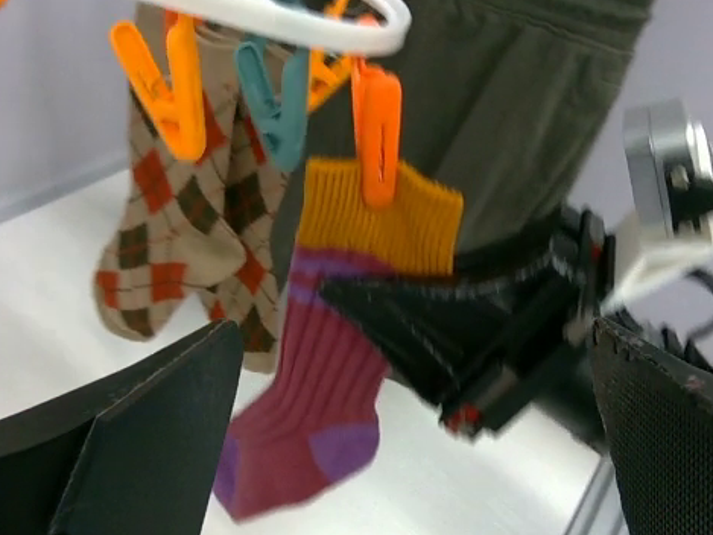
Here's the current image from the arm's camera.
1. I want to know how far the maroon sock seen at [329, 379] is from the camera. Tell me briefly.
315 millimetres or so.
2. I want to know how far the spot at [579, 259] is from the camera. Tell me briefly.
224 millimetres or so.
3. I want to know how far the spot at [102, 456] is from the camera. Tell me briefly.
90 millimetres or so.
4. I want to know how far the spot at [72, 148] is from the camera. Tell me briefly.
759 millimetres or so.
5. I want to know how far the spot at [642, 216] is from the camera. Tell me briefly.
199 millimetres or so.
